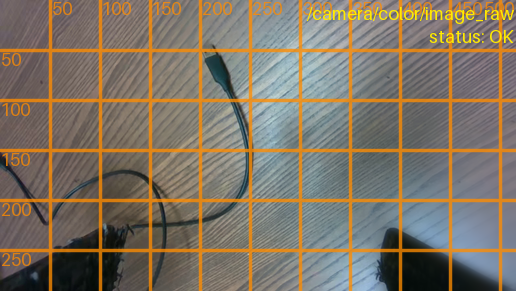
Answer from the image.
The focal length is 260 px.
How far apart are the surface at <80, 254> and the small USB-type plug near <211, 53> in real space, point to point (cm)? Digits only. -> 22.9
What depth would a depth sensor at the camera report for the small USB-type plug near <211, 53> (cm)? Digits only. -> 26.5
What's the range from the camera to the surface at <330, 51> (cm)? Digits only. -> 23.4
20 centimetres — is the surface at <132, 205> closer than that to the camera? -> No.
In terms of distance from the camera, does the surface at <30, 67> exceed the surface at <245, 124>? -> Yes.
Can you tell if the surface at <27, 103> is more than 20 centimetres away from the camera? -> Yes.
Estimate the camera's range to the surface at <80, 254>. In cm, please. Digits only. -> 7.1
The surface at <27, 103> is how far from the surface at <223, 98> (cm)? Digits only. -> 28.5
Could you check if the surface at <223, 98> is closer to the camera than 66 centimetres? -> Yes.
